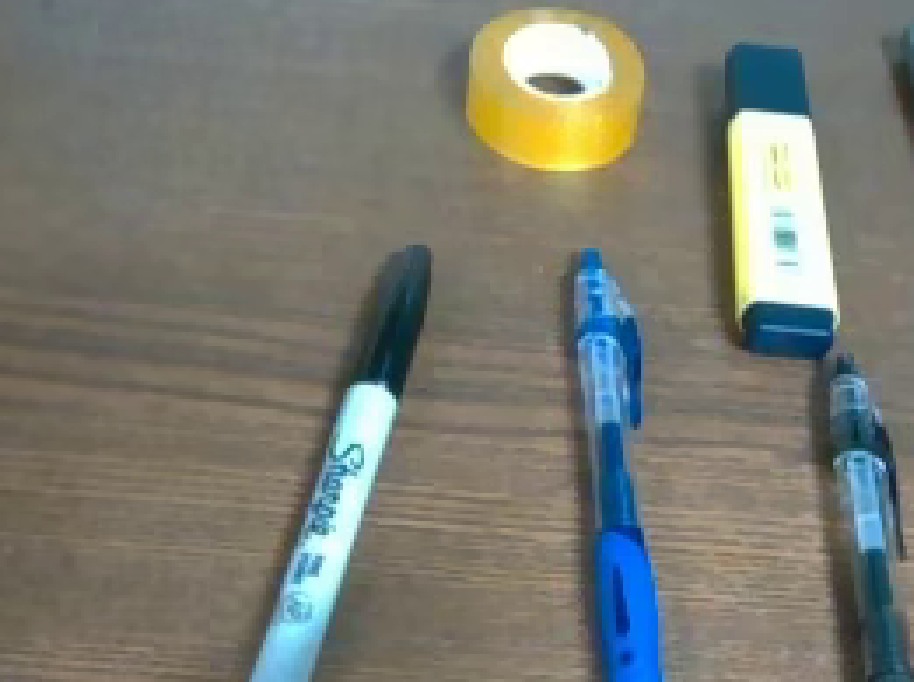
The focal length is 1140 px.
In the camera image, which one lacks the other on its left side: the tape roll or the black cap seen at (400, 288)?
the black cap
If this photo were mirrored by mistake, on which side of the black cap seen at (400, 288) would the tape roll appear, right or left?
left
